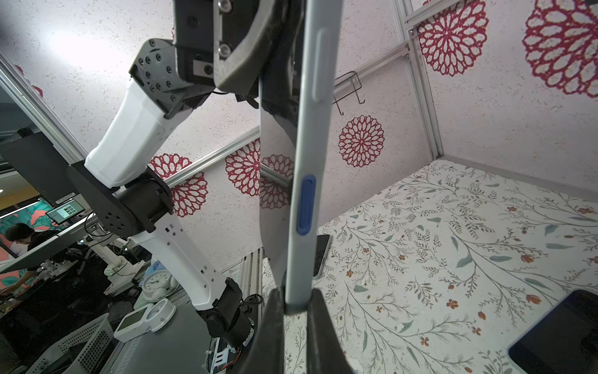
What depth does the camera see pixel (59, 249) at? Tell me briefly.
Estimated at 747 mm.

Is pixel (523, 56) or is pixel (356, 209) the farther one from the camera? Tell me briefly.
Looks like pixel (356, 209).

At what distance from the camera does pixel (185, 362) appear? Tell me briefly.
It's about 533 mm away.

How far back is pixel (508, 107) relative to pixel (237, 58), as seen by the camera? Tell me briefly.
Pixel (508, 107) is farther by 389 mm.

Tell me the distance from the viewpoint to pixel (65, 242). Tell me briefly.
Roughly 748 mm from the viewpoint.

What's the as-the-crow-flies distance from pixel (508, 107) to pixel (523, 56)? Tell me briefly.
Best guess: 108 mm.

